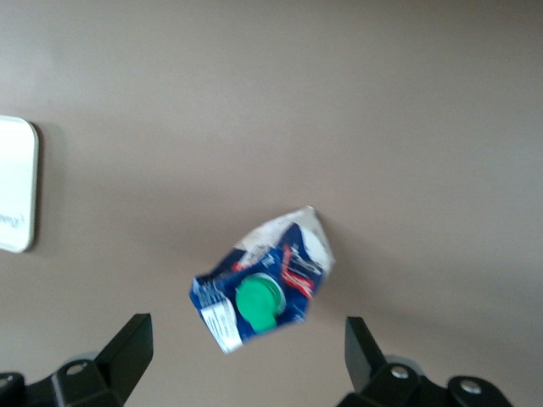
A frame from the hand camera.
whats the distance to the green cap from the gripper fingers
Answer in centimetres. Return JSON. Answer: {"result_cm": 6.1}
